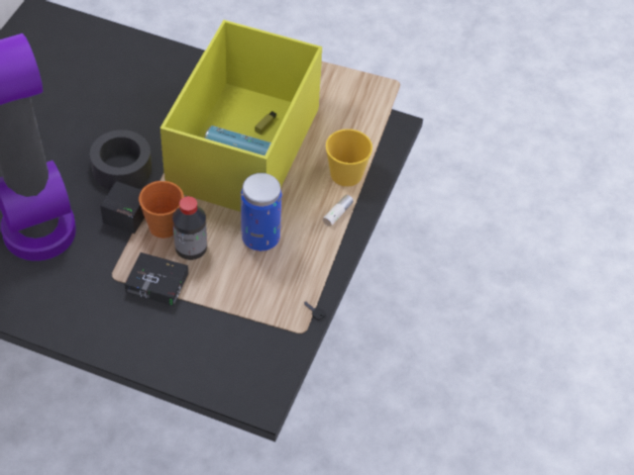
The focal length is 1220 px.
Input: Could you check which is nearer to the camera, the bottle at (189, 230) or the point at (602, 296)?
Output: the bottle at (189, 230)
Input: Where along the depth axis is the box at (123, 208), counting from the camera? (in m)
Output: 2.19 m
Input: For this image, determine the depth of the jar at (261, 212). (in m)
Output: 2.11 m
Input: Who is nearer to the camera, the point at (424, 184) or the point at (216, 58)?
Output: the point at (216, 58)
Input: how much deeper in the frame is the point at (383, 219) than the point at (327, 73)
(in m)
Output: 0.65 m
